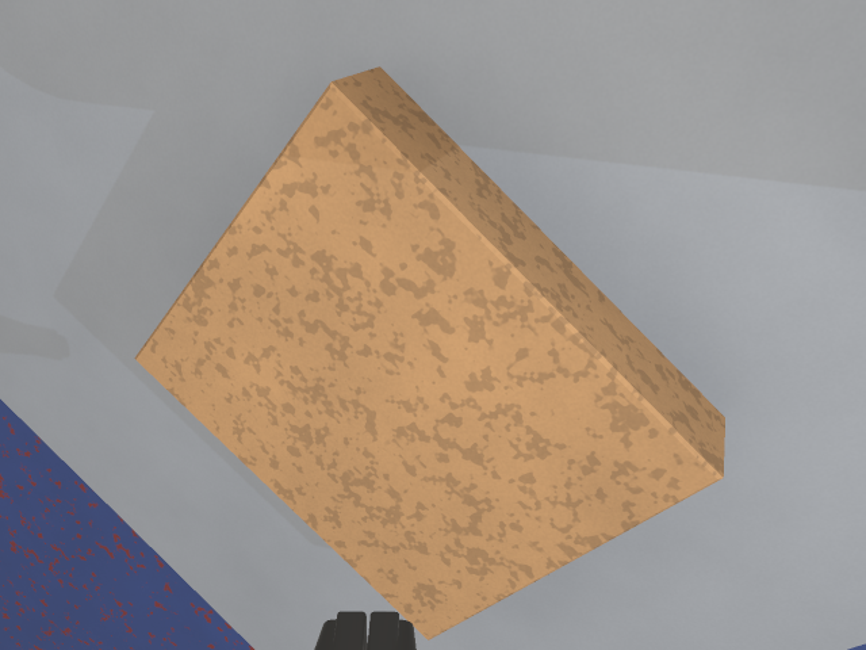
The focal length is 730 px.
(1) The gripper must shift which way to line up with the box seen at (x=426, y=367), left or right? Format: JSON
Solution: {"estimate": "right"}
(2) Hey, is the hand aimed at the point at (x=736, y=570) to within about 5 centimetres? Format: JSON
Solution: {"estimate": false}
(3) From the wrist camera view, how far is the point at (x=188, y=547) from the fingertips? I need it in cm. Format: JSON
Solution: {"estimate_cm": 15.2}
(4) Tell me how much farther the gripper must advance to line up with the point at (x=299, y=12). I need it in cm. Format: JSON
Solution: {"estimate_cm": 7.9}
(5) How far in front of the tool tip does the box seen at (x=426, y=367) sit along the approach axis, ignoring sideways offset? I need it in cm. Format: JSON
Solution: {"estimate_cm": 4.4}
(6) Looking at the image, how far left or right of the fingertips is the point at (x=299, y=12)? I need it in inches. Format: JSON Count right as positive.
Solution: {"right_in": -0.7}
